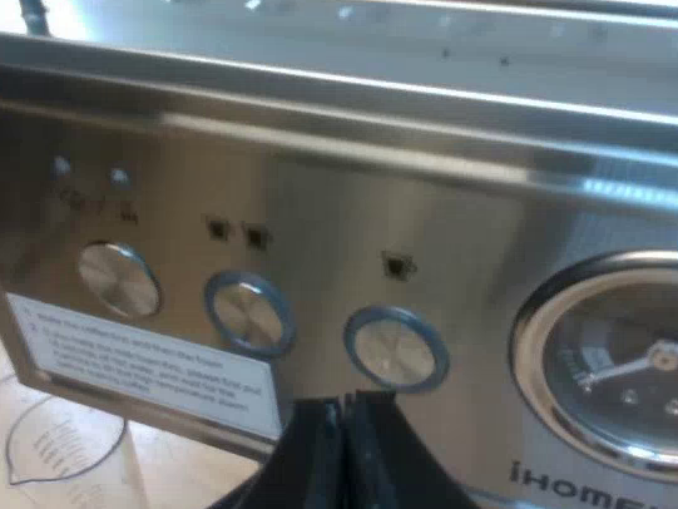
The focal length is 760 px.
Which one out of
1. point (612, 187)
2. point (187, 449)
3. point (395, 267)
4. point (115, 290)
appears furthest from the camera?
point (187, 449)

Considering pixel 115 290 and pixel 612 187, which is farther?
pixel 115 290

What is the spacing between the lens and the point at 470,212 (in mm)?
117

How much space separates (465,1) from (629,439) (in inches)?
3.10

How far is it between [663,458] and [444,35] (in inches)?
3.05

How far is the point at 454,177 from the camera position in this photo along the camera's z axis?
115mm

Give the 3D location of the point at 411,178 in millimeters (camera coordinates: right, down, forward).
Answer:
(11, -12, 118)

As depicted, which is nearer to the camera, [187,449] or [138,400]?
[138,400]

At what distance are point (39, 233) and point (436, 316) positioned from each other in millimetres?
86

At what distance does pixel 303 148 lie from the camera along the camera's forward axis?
0.123 m

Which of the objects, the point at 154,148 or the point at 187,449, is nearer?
the point at 154,148

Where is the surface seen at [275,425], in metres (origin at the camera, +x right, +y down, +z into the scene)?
(-0.014, 0.037, 0.165)

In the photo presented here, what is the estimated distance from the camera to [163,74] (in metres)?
0.128

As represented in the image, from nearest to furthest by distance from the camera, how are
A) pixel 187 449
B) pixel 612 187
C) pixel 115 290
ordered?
pixel 612 187 < pixel 115 290 < pixel 187 449

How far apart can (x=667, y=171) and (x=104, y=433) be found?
30.5 cm

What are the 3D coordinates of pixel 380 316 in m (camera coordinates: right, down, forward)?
(0.007, 0.011, 0.135)

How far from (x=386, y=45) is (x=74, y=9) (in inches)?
2.37

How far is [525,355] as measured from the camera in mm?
126

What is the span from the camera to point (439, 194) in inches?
4.61

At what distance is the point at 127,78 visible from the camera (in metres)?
0.130

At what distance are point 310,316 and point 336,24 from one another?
2.04 inches

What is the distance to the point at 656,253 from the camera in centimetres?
10.8

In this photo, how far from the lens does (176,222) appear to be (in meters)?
0.143
